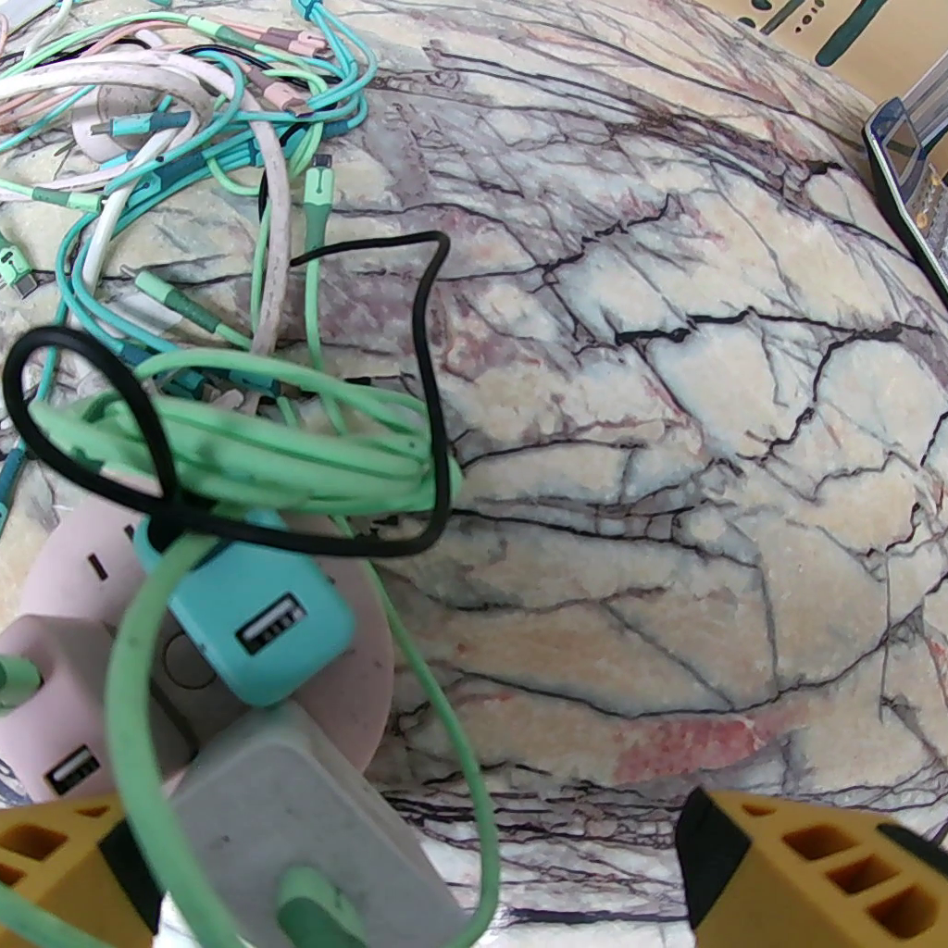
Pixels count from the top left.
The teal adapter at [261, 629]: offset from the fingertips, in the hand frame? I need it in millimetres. 30 to the left, 17 up, 19 forward
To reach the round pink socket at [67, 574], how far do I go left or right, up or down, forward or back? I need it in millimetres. 92 to the left, 3 up, 50 forward
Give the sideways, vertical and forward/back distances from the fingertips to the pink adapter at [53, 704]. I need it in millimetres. 69 to the left, 8 up, 4 forward
